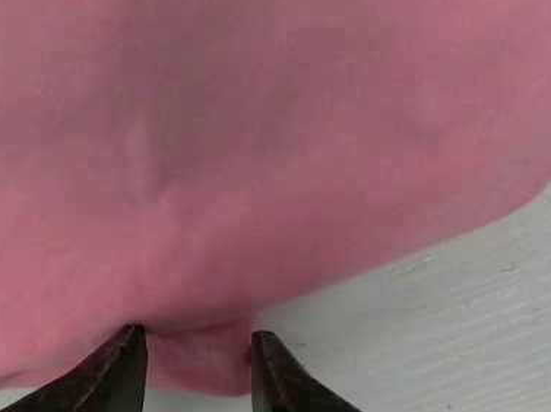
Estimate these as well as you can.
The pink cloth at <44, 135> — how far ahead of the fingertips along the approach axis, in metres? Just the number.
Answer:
0.022
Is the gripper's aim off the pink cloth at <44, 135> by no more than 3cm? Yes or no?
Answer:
No.
